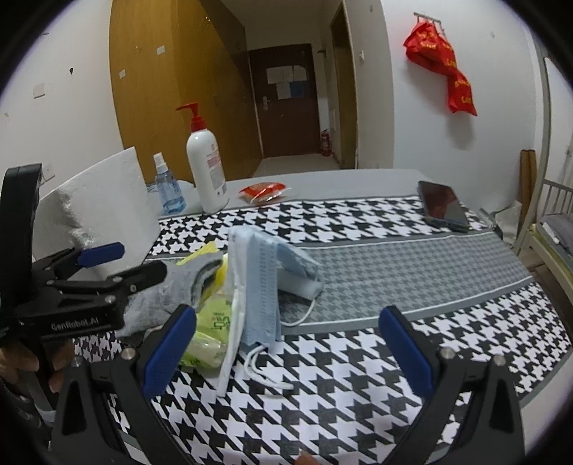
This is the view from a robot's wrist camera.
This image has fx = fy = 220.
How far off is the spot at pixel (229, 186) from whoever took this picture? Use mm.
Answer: 473 mm
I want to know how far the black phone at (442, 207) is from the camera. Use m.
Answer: 0.280 m
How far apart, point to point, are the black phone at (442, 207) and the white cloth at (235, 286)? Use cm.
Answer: 32.3 cm
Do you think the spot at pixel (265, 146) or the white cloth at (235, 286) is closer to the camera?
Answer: the white cloth at (235, 286)
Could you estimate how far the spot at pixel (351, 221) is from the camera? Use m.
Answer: 0.298 m
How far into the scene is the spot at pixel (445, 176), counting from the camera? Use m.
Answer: 1.139 m
